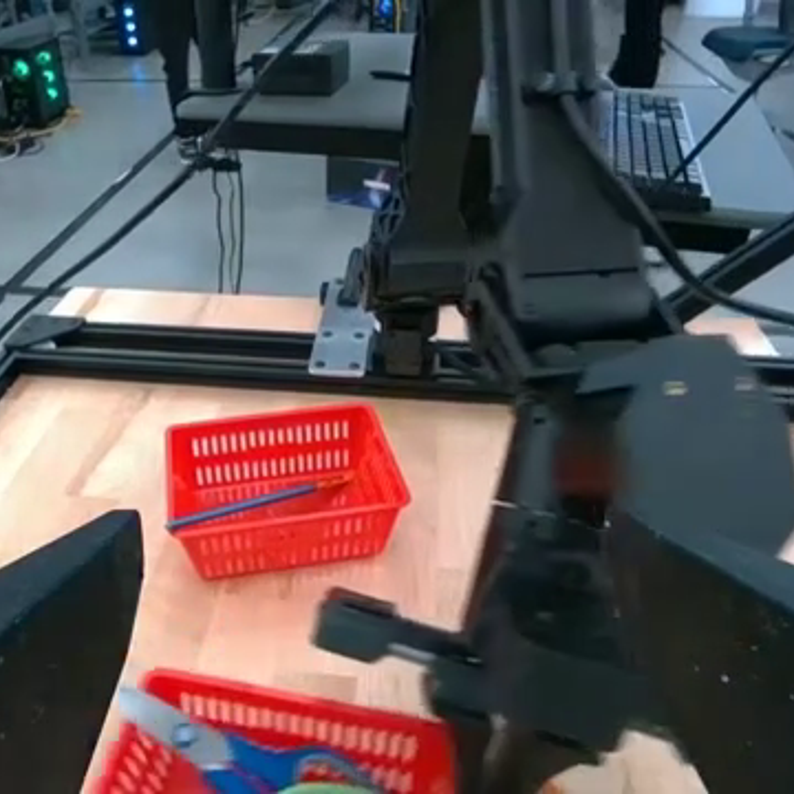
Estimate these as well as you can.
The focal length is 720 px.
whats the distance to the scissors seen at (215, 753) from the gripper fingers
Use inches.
About 10.7in from the scissors seen at (215, 753).
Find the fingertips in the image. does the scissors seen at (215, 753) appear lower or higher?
In the image, the scissors seen at (215, 753) appears lower than the fingertips.
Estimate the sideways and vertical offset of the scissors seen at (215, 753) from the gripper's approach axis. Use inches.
The gripper should go 2.0in left and 8.3in down.
